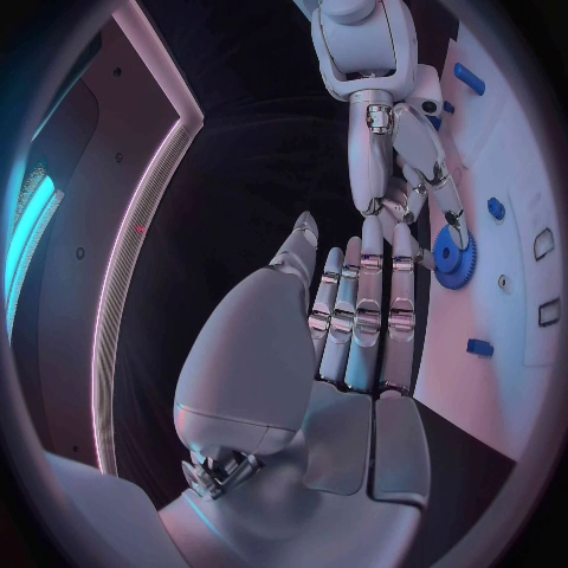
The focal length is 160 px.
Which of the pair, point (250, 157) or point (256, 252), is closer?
point (256, 252)

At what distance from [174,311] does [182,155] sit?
1033mm

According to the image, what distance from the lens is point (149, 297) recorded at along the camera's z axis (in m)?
0.713

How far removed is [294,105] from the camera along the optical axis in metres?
0.726

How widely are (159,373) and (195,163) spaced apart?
1.025 m

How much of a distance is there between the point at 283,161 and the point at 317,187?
0.207 meters

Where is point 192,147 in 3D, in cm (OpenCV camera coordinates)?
(-73.9, -85.8, 96.3)

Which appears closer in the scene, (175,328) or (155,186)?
(175,328)

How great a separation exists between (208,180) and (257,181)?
1.109ft

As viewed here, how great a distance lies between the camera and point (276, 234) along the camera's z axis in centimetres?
56.2

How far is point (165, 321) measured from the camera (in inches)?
25.13

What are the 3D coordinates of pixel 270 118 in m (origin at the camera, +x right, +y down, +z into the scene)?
(-0.094, -0.766, 0.747)

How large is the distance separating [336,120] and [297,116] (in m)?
0.215

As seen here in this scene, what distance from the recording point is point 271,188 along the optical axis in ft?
2.019

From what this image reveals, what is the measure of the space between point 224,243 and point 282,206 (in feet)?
0.859

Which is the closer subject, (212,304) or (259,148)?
(212,304)

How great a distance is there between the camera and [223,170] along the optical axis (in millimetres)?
742

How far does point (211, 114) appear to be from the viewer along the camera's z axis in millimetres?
989

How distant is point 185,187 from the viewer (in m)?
0.831

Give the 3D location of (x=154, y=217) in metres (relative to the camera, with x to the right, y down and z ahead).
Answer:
(-0.951, -0.386, 0.892)

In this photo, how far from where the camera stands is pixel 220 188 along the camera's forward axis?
0.712 meters
